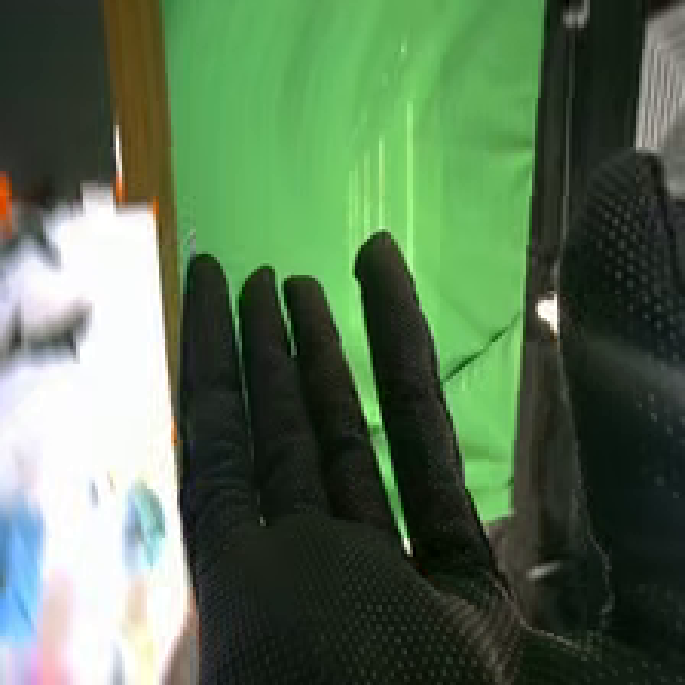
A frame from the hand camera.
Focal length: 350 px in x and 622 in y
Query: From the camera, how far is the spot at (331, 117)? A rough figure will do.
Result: Depth: 1.2 meters.
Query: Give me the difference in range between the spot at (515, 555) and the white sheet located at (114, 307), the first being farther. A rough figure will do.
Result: Around 2.4 meters deeper.
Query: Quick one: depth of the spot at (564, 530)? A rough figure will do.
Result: The spot at (564, 530) sits about 2.7 meters away.
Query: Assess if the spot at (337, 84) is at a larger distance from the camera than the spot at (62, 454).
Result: Yes
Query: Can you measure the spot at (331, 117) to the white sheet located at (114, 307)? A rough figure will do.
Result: The distance is about 1.0 meters.
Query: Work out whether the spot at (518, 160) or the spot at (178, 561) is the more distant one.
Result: The spot at (518, 160) is the farther one.
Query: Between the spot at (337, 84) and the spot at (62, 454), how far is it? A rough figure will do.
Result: 1.1 meters or so.
